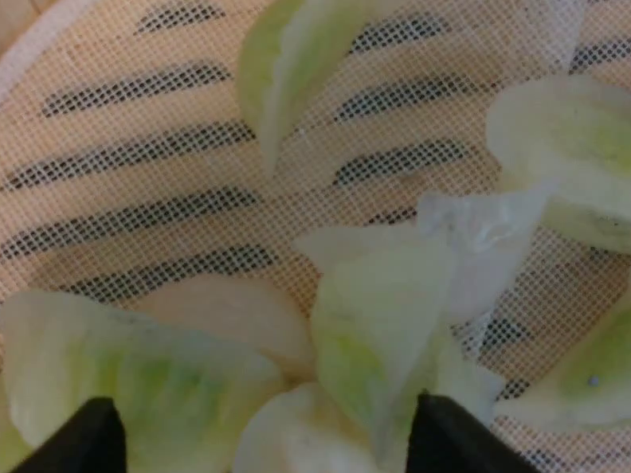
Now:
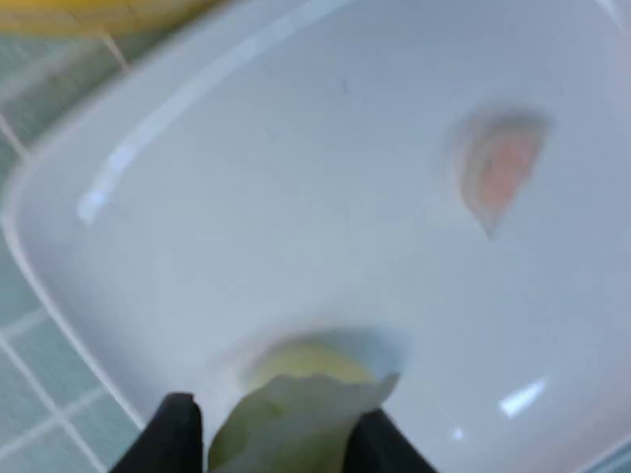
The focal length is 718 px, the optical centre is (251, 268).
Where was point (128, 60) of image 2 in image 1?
out of view
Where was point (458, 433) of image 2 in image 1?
out of view
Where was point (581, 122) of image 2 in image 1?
out of view
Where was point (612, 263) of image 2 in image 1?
out of view
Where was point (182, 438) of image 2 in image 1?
on the gripper
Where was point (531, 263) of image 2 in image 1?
out of view
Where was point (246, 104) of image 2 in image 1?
out of view
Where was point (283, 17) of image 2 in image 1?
out of view
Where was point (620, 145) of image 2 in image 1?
out of view
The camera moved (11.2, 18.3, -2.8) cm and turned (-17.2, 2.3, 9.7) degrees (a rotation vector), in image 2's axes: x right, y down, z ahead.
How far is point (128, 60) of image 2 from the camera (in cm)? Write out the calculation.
In image 1: out of view, so can't triangulate
Depth by eye ~ 24.1 cm
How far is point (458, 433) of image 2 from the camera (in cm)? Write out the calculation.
In image 1: out of view, so can't triangulate
Depth by eye ~ 28.7 cm
